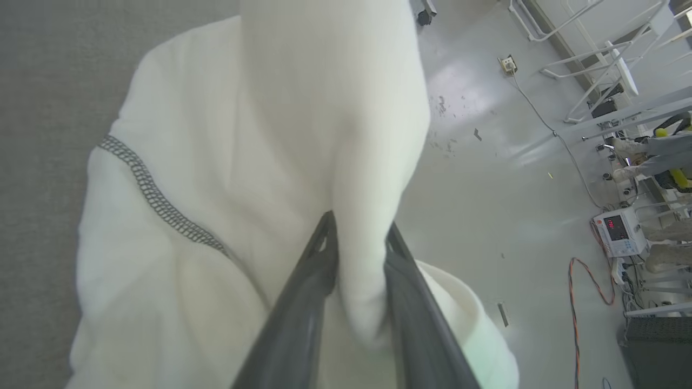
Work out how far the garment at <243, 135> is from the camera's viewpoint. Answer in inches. around 5.1 in
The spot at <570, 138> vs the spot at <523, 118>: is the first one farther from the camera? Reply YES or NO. YES
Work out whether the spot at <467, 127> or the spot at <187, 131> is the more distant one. the spot at <467, 127>
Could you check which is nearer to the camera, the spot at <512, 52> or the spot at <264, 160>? the spot at <264, 160>
